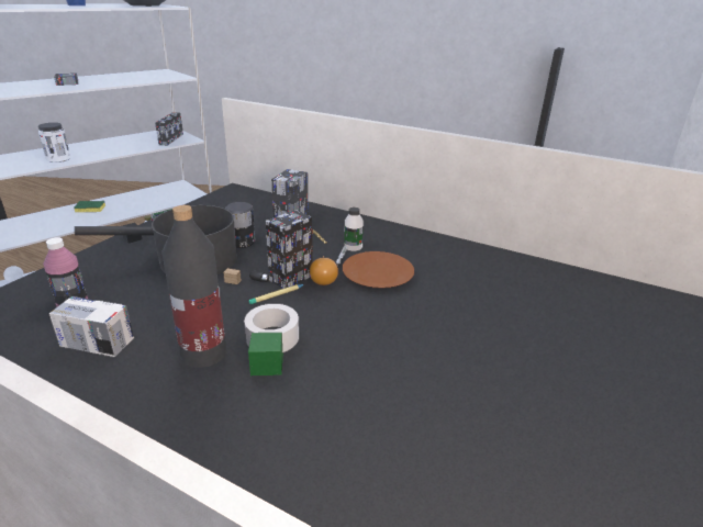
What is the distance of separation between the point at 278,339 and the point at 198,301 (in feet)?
0.54

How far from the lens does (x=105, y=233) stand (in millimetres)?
1180

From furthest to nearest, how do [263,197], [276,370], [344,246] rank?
[263,197], [344,246], [276,370]

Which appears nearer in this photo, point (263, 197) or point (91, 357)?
point (91, 357)

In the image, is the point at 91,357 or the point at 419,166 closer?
the point at 91,357

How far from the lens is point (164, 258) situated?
0.86 m

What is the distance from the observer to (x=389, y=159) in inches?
58.53

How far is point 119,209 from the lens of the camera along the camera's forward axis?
210.3 centimetres

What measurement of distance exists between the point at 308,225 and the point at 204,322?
37.5cm

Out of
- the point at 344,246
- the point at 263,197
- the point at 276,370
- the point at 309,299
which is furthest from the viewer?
the point at 263,197

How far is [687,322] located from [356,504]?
88.6 centimetres

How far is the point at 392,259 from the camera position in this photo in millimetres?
1333

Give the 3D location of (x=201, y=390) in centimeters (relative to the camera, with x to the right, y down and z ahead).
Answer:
(-27.1, 23.0, 91.1)

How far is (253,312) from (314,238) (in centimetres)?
45.5

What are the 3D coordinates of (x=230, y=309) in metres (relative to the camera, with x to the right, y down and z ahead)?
(-0.274, 0.103, 1.136)

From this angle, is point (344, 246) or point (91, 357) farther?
point (344, 246)

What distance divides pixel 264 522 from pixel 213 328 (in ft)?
2.18

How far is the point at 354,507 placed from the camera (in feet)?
2.35

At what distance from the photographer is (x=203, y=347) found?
3.093ft

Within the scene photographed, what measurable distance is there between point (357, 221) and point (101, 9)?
1.18m

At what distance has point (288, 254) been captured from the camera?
117.6 cm

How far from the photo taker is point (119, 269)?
1.27 m

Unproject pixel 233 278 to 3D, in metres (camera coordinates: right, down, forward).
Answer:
(-0.286, 0.036, 1.219)
